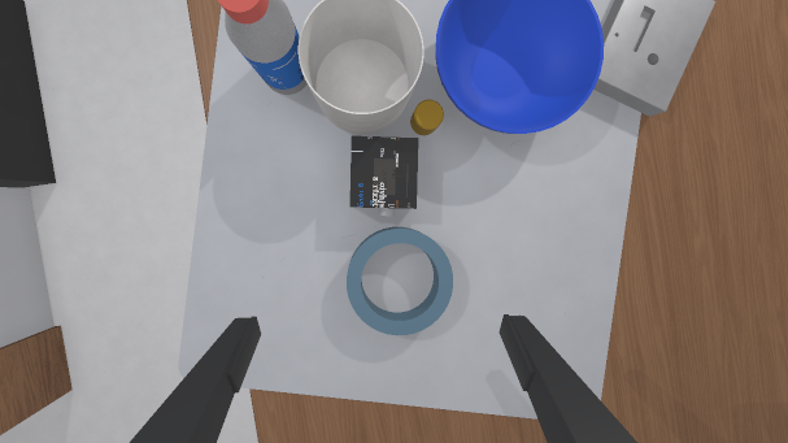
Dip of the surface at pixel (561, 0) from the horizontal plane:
66 deg
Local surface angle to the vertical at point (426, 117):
89 deg
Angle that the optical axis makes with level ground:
84 deg
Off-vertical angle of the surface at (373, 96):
90 deg
